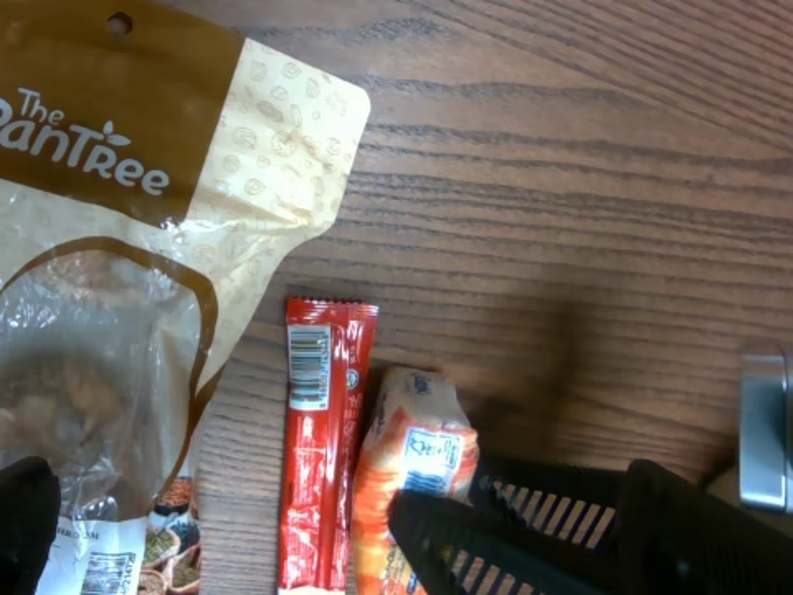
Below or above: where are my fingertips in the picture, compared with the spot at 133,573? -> above
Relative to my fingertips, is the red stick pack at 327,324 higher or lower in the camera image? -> higher
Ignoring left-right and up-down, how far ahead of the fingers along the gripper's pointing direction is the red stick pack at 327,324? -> approximately 4.0 inches
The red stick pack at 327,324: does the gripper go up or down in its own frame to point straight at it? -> down
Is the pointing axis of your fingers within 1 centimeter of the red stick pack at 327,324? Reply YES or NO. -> NO
